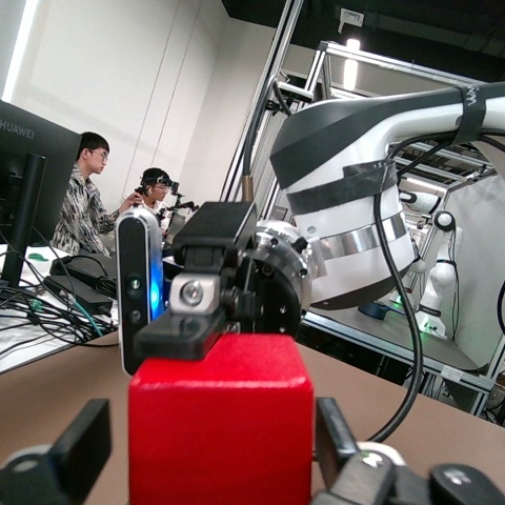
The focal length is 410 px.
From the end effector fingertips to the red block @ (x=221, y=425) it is 4.7 centimetres.
